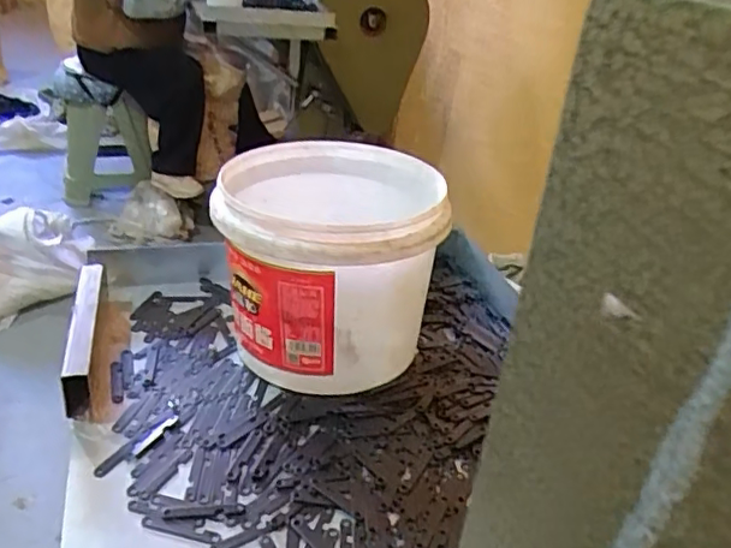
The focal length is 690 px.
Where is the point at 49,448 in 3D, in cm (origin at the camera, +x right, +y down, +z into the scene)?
(-80.4, 44.5, 174.7)

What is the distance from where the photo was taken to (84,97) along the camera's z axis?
2.469 metres

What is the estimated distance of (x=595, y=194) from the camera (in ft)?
0.264

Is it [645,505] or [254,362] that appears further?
[254,362]

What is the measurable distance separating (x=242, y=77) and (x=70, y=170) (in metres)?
0.760

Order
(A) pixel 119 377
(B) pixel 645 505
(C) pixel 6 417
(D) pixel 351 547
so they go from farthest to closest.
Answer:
1. (C) pixel 6 417
2. (A) pixel 119 377
3. (D) pixel 351 547
4. (B) pixel 645 505

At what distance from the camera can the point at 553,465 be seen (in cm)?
9.3

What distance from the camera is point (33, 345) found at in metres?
1.878

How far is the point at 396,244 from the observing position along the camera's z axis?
48.7 centimetres

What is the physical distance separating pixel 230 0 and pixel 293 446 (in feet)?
5.767

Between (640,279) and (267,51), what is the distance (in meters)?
2.654

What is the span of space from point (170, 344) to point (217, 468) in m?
0.155

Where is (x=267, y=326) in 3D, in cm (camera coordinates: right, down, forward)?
(-7.6, 4.1, 53.3)

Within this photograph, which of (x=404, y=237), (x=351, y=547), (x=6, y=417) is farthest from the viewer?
(x=6, y=417)

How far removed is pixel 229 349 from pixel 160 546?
0.207 metres

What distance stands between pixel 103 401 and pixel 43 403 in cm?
138.8

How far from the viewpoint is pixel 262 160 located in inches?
23.29

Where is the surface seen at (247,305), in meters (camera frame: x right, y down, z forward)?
(-0.094, 0.025, 0.543)

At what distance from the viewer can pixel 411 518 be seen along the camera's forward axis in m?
0.454

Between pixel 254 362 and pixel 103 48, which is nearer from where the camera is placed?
pixel 254 362

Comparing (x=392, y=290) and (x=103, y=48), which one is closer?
(x=392, y=290)

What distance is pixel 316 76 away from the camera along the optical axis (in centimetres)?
228.8

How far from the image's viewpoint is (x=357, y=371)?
55.2cm
